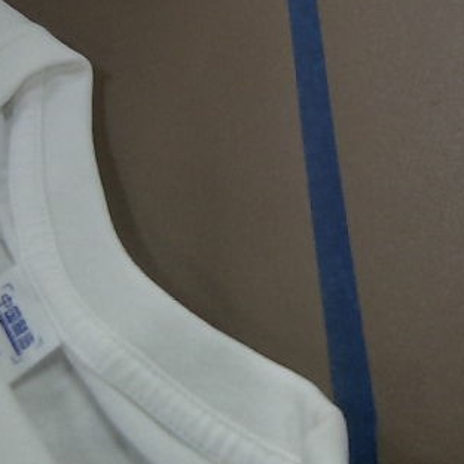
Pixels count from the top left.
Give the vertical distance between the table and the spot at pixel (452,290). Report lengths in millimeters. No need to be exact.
0

